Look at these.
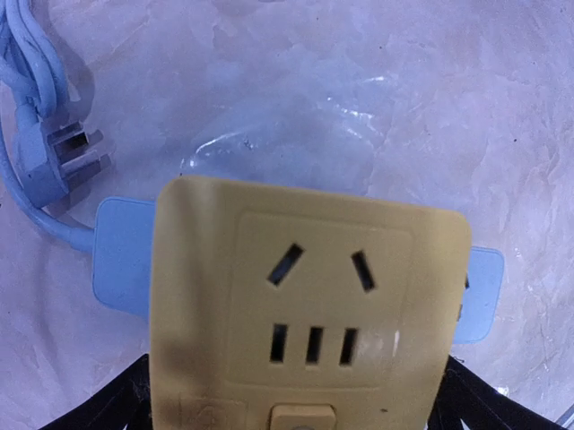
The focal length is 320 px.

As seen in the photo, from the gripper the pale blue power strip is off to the left.
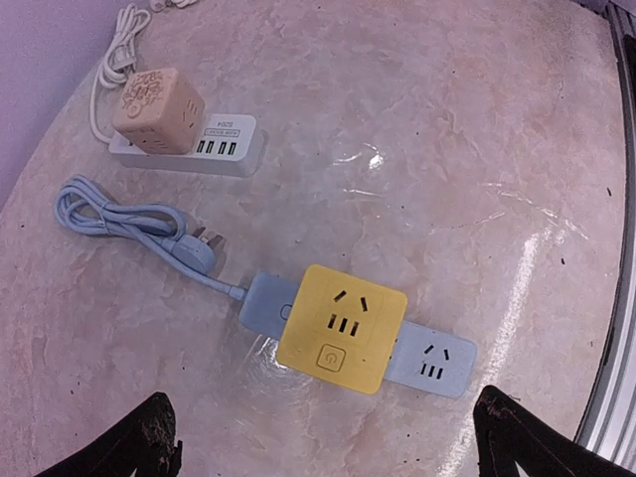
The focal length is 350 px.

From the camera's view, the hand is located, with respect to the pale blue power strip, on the left.
